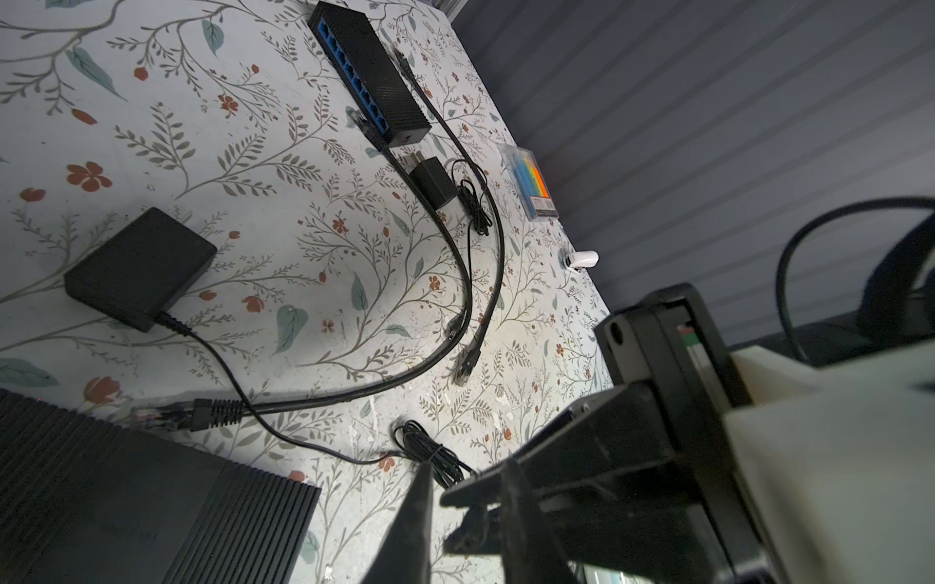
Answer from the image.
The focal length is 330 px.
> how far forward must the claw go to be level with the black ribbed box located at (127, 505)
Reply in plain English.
In the pointing direction, the distance still to close between the jaws and the black ribbed box located at (127, 505) is 0.02 m.
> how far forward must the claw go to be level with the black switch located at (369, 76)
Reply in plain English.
In the pointing direction, the distance still to close between the jaws and the black switch located at (369, 76) is 0.35 m.
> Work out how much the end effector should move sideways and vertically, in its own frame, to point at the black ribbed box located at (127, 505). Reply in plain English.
The alignment correction needed for the black ribbed box located at (127, 505) in the gripper frame is 0.14 m to the left and 0.04 m down.
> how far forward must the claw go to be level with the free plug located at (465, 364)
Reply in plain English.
In the pointing direction, the distance still to close between the jaws and the free plug located at (465, 364) is 0.20 m.
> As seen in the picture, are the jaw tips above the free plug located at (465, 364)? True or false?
False.
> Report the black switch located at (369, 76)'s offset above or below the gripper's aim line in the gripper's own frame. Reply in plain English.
In the gripper's own frame, the vertical correction needed to align with the black switch located at (369, 76) is 0.12 m up.
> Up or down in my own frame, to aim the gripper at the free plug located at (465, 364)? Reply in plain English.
In the gripper's frame, pointing straight at the free plug located at (465, 364) requires the gripper to move down.
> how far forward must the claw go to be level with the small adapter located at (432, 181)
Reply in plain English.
In the pointing direction, the distance still to close between the jaws and the small adapter located at (432, 181) is 0.32 m.
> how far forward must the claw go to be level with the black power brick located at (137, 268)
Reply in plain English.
In the pointing direction, the distance still to close between the jaws and the black power brick located at (137, 268) is 0.09 m.
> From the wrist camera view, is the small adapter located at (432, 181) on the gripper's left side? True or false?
True.
